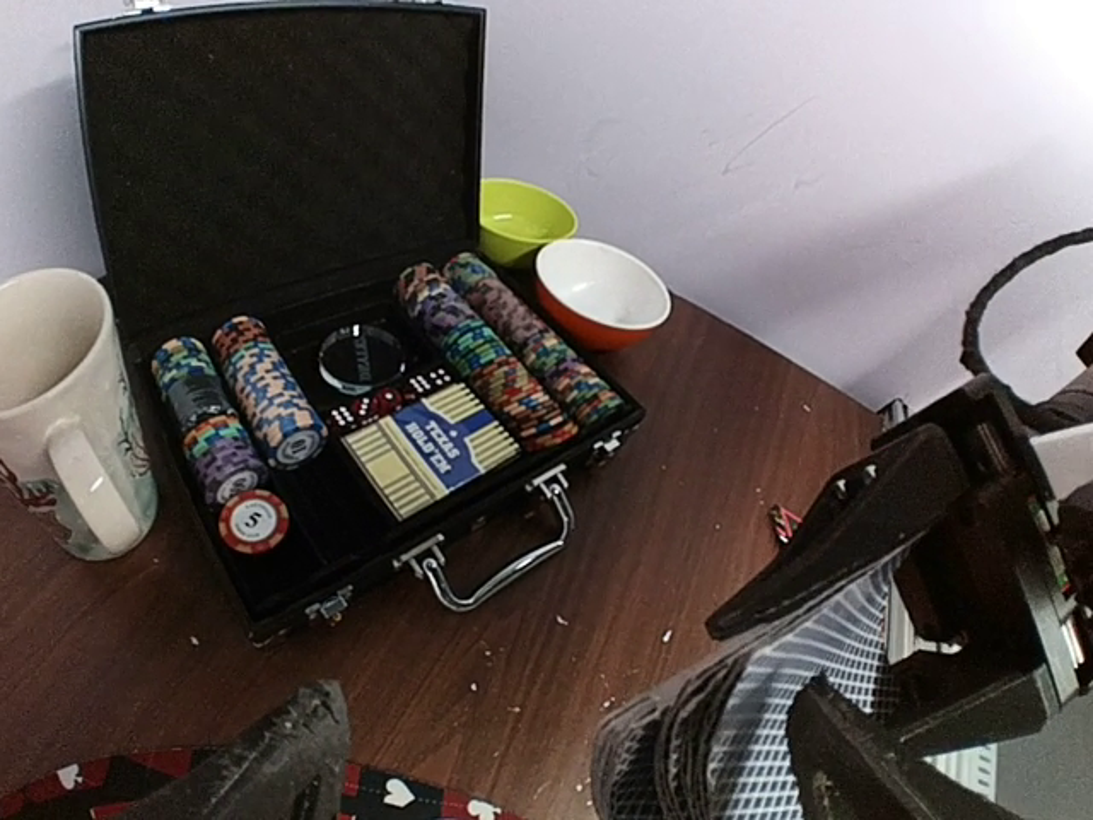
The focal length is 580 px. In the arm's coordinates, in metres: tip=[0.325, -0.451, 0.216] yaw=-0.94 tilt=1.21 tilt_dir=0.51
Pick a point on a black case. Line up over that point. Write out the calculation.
Black case: at (282, 149)
Where the gripper would land: (447, 806)
Error right in the picture ≈ -0.182 m
Error up in the picture ≈ 0.326 m
Picture right, in the arm's axes = (cos(yaw), sin(yaw)) = (cos(-0.94), sin(-0.94)) = (0.590, -0.808)
Picture up, in the arm's axes = (-sin(yaw), cos(yaw)) = (0.808, 0.590)
Move = error right · picture right + error up · picture up = -0.182 · (0.590, -0.808) + 0.326 · (0.808, 0.590) = (0.156, 0.339) m
Target = tip + move = (0.325, -0.451) + (0.156, 0.339) = (0.481, -0.112) m
Length of the move = √(0.156² + 0.339²) = 0.373 m
Already lined up (within 0.02 m)? 0.373 ≥ 0.02, so no
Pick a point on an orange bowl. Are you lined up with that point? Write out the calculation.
Orange bowl: at (598, 289)
Where the gripper would land: (447, 806)
Error right in the picture ≈ 0.074 m
Error up in the picture ≈ 0.404 m
Picture right, in the arm's axes = (cos(yaw), sin(yaw)) = (cos(-0.94), sin(-0.94)) = (0.590, -0.808)
Picture up, in the arm's axes = (-sin(yaw), cos(yaw)) = (0.808, 0.590)
Move = error right · picture right + error up · picture up = 0.074 · (0.590, -0.808) + 0.404 · (0.808, 0.590) = (0.370, 0.179) m
Target = tip + move = (0.325, -0.451) + (0.370, 0.179) = (0.695, -0.272) m
Length of the move = √(0.370² + 0.179²) = 0.411 m
Lined up (within 0.02 m)? 0.411 ≥ 0.02, so no
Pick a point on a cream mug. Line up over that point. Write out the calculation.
Cream mug: at (74, 456)
Where the gripper would land: (447, 806)
Error right in the picture ≈ -0.171 m
Error up in the picture ≈ 0.076 m
Picture right, in the arm's axes = (cos(yaw), sin(yaw)) = (cos(-0.94), sin(-0.94)) = (0.590, -0.808)
Picture up, in the arm's axes = (-sin(yaw), cos(yaw)) = (0.808, 0.590)
Move = error right · picture right + error up · picture up = -0.171 · (0.590, -0.808) + 0.076 · (0.808, 0.590) = (-0.039, 0.183) m
Target = tip + move = (0.325, -0.451) + (-0.039, 0.183) = (0.286, -0.268) m
Length of the move = √((-0.039)² + 0.183²) = 0.187 m
Already lined up (within 0.02 m)? 0.187 ≥ 0.02, so no
